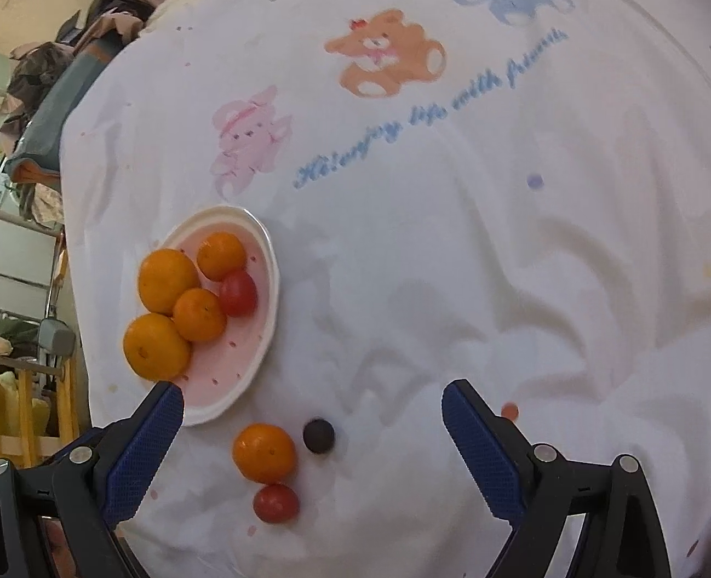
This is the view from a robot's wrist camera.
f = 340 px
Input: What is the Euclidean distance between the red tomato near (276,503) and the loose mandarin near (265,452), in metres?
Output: It comes to 0.037 m.
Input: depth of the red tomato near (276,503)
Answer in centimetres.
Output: Around 18.2 cm.
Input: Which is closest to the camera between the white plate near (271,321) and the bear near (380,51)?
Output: Looks like the white plate.
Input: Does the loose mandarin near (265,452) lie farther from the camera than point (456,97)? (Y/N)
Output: N
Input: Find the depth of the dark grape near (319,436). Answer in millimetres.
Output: Somewhere near 199 mm.
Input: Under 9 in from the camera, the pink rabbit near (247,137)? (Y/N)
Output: N
